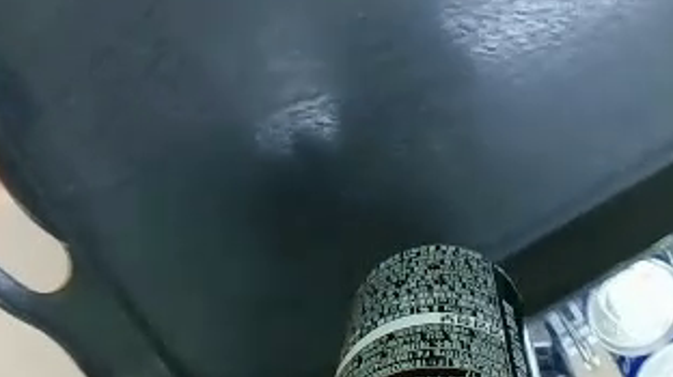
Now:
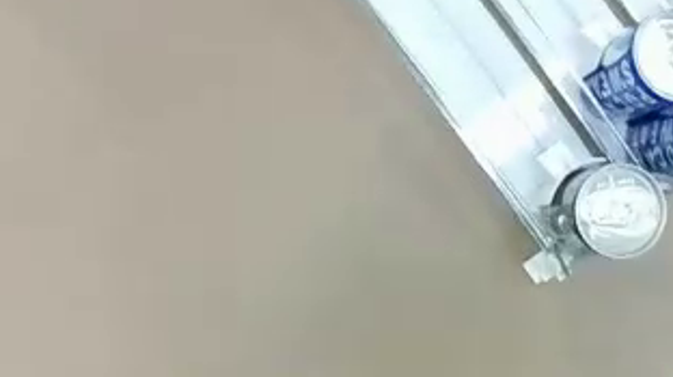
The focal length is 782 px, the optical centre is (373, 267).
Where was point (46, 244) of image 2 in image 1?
out of view
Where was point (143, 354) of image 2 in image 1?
out of view
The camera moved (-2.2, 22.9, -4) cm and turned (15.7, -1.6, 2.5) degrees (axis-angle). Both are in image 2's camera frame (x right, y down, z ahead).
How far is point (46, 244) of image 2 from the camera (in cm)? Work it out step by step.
In image 1: out of view, so can't triangulate
Estimated depth ~ 54.9 cm
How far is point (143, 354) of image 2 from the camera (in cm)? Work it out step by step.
In image 1: out of view, so can't triangulate
Estimated depth ~ 55.5 cm
